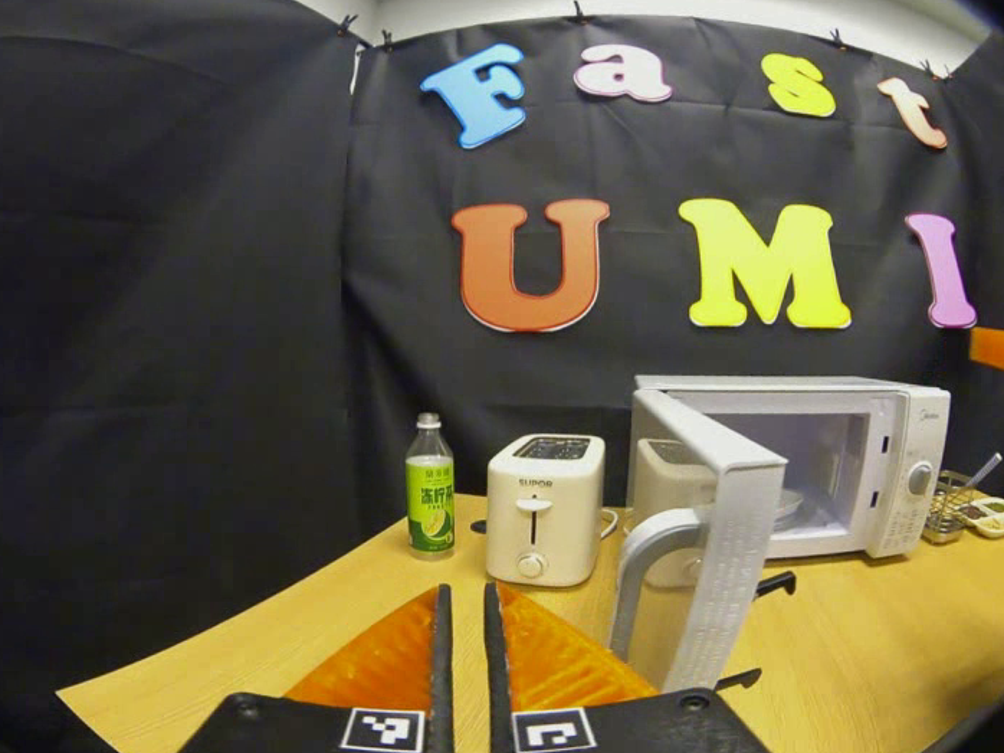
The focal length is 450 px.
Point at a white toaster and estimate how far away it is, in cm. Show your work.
Position in the image: (547, 467)
Edges: (488, 508), (600, 512)
Size in the image = sqrt((600 - 488)**2 + (512 - 508)**2) = 112 px
Real size ~ 11.4 cm
Depth = focal length * real size / size in the image = 450 * 11.4 / 112 = 45.8 cm
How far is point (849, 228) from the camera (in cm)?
64.4
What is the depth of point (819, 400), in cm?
38.0
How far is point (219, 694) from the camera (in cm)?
22.6
